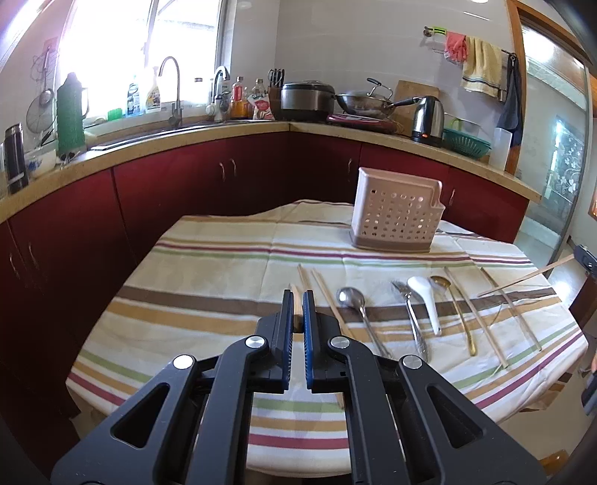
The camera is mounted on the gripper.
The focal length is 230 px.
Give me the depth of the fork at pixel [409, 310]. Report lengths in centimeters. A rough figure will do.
I'd say 30 centimeters.

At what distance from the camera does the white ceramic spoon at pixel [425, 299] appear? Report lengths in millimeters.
It's about 303 millimeters away.

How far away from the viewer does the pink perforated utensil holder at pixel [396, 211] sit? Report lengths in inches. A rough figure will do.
About 15 inches.

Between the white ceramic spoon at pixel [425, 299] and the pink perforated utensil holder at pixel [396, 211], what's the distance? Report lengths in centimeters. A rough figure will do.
~17 centimeters

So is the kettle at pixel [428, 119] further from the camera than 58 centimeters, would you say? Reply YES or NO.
YES

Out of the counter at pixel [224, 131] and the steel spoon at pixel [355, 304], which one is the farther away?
That would be the counter.

